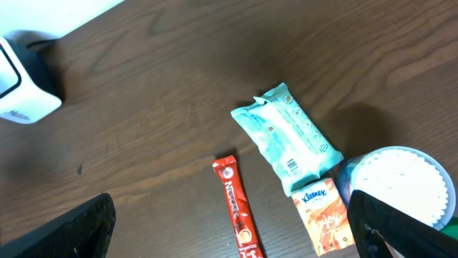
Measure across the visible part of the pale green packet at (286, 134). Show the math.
Real size ≈ 12.7 cm
Edge pixels: (260, 96), (316, 178)
Size in pixels = √((316 − 260)² + (178 − 96)²) = 99 px
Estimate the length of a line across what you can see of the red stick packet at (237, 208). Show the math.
Real size ≈ 2.7 cm
Edge pixels: (229, 211), (248, 206)
Size in pixels = √((248 − 229)² + (211 − 206)²) = 20 px
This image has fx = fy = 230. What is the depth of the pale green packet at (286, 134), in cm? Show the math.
Depth = focal length × real size ÷ size in pixels = 230 × 12.7 ÷ 99 = 29.5 cm
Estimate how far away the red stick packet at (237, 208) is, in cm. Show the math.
Depth = focal length × real size ÷ size in pixels = 230 × 2.7 ÷ 20 = 31.1 cm
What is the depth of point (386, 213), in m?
0.074
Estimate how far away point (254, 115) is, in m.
0.310
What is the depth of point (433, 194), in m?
0.203
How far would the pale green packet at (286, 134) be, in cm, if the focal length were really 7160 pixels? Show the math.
Depth = focal length × real size ÷ size in pixels = 7160 × 12.7 ÷ 99 = 918.5 cm
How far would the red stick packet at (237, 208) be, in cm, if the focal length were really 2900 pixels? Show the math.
Depth = focal length × real size ÷ size in pixels = 2900 × 2.7 ÷ 20 = 391.5 cm
